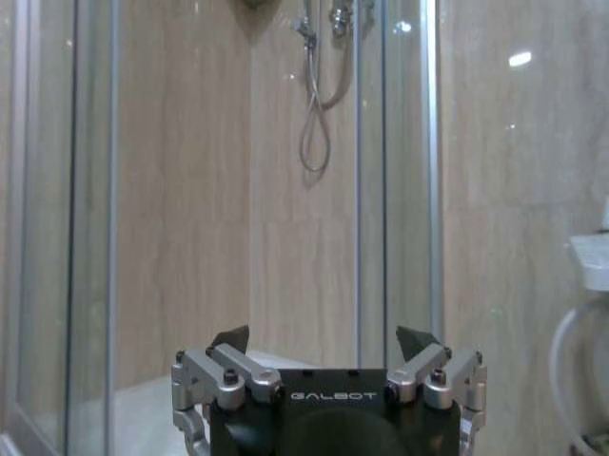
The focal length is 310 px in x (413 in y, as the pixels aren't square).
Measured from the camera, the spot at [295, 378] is 14.3 centimetres away.
